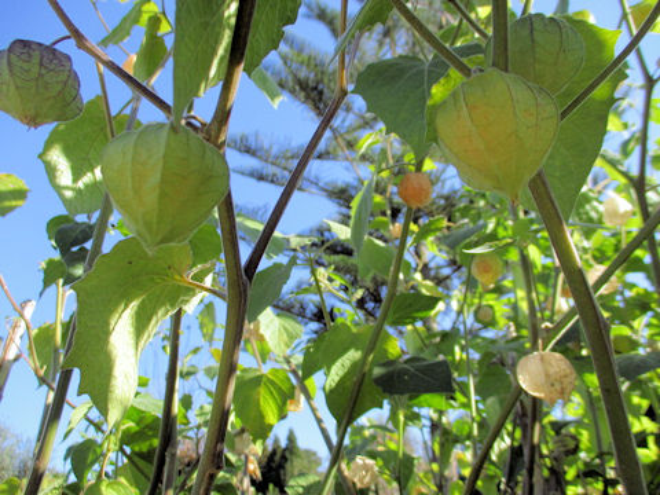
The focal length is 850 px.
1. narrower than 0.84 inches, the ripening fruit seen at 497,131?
No.
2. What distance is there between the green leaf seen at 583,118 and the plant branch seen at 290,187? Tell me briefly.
Roughly 3.9 inches in a straight line.
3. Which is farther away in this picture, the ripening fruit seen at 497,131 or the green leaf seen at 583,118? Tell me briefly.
It would be the green leaf.
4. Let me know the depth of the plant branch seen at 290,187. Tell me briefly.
Somewhere near 10.8 inches.
